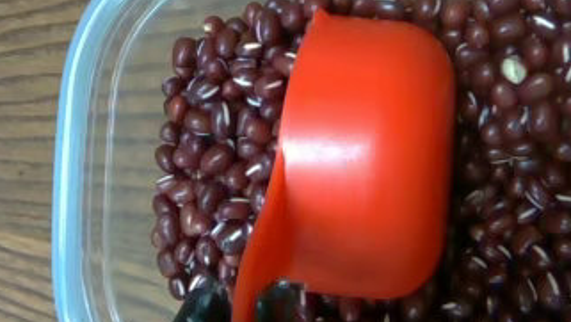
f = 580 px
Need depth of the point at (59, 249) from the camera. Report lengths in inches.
I'd estimate 5.2 in.

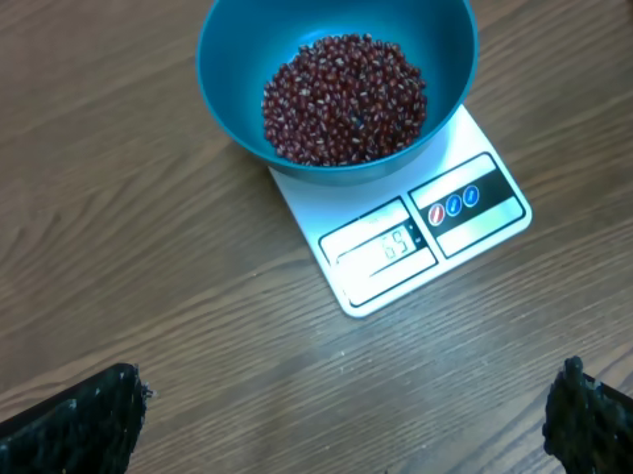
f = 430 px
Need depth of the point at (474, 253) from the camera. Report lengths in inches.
I'd estimate 11.5 in.

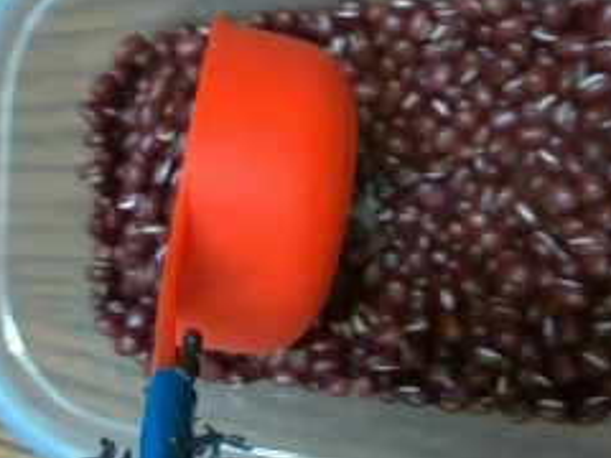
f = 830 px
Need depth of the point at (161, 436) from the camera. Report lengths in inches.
I'd estimate 3.3 in.

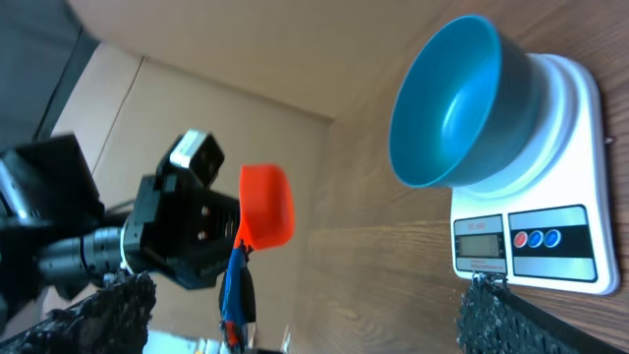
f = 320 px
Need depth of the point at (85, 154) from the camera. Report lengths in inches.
I'd estimate 34.7 in.

